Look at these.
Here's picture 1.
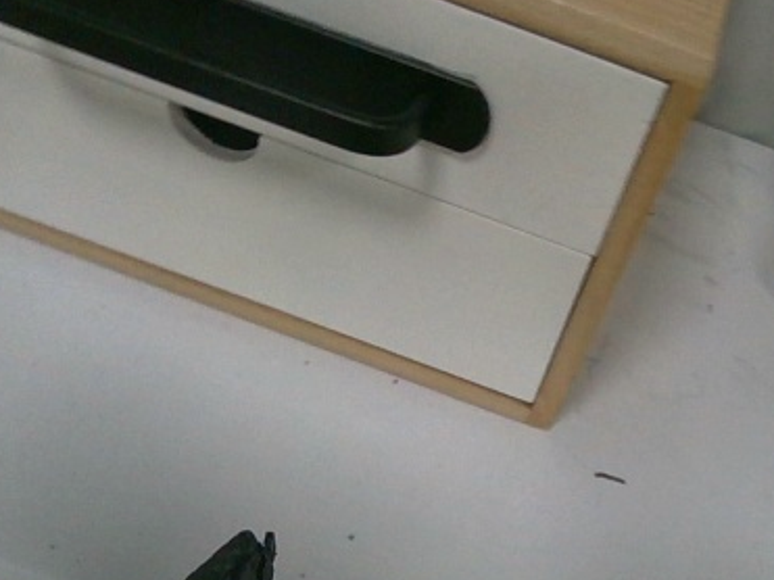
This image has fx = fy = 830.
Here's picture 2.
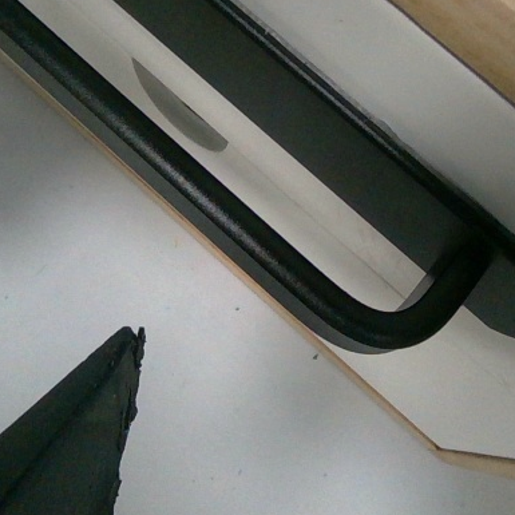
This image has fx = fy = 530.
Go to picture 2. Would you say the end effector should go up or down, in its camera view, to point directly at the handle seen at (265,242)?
Up.
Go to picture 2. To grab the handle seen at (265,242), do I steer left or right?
Left.
